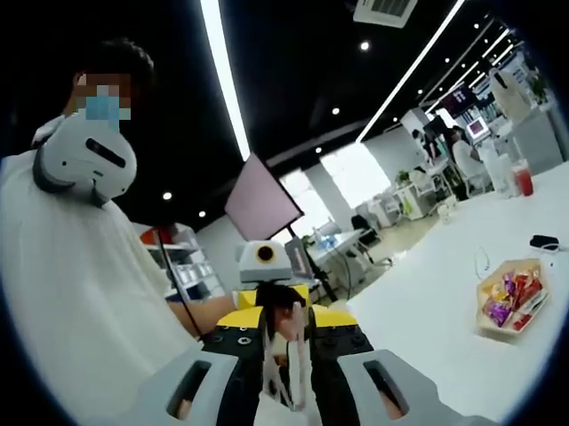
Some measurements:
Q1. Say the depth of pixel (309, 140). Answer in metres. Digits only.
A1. 4.11

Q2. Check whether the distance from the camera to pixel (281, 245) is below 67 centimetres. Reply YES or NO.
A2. YES.

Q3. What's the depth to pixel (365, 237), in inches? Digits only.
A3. 89

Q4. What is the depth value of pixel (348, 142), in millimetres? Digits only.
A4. 5263

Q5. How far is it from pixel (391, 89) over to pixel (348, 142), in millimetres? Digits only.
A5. 2493

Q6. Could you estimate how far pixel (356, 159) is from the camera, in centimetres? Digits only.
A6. 526

